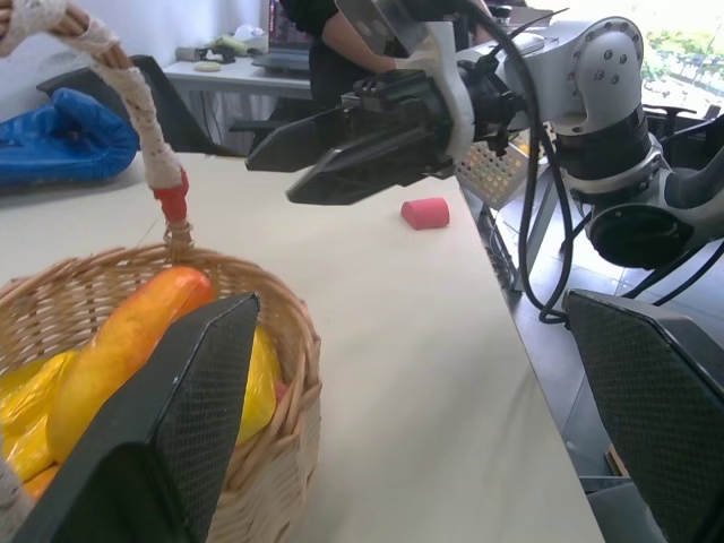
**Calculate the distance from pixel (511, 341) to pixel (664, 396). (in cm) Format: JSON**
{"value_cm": 34}

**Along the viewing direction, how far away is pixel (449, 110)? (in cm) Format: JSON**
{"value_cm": 22}

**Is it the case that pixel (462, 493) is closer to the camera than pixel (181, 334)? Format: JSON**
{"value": false}

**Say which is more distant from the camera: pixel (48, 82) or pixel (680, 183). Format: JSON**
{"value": "pixel (48, 82)"}

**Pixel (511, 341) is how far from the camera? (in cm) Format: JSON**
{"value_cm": 39}

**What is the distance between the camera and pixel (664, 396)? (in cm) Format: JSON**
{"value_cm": 7}

